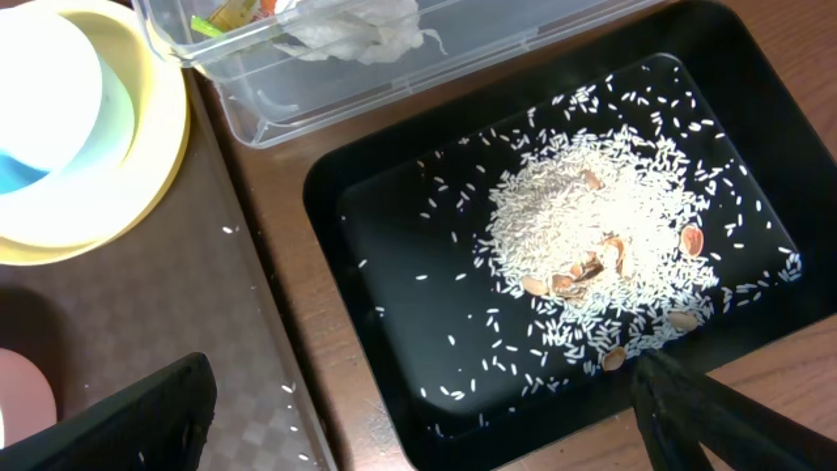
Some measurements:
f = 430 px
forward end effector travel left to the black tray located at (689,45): 22 cm
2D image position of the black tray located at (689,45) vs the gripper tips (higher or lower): higher
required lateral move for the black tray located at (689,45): right
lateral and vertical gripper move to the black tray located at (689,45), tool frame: right by 17 cm, then up by 7 cm
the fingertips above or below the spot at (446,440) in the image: above
